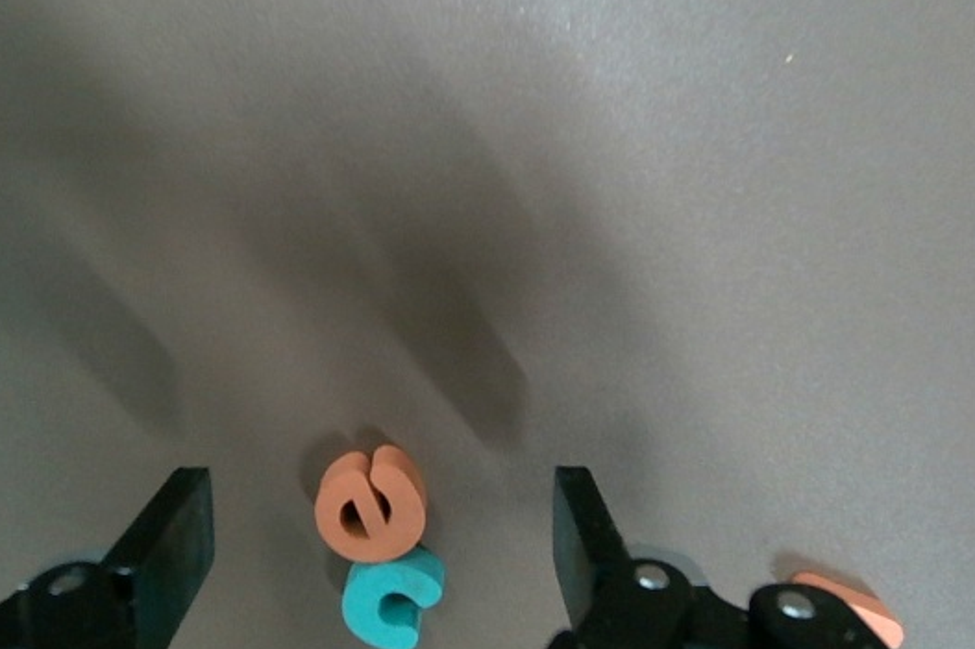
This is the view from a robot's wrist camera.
What distance separates the small orange letter seen at x=370, y=505 from the camera?
(A) 16.3 cm (B) 10.4 cm (C) 40.2 cm (D) 25.6 cm
Answer: (A) 16.3 cm
